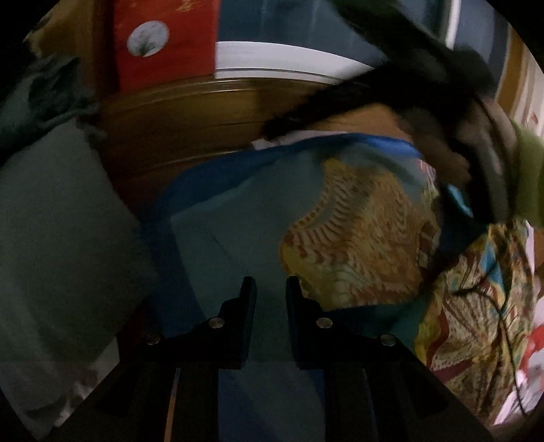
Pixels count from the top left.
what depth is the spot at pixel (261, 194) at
about 19.0 centimeters
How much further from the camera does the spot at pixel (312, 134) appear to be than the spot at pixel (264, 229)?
about 6.5 centimeters
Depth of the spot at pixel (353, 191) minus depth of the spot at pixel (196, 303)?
about 5.6 centimeters
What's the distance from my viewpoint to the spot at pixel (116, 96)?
about 15.8 centimeters
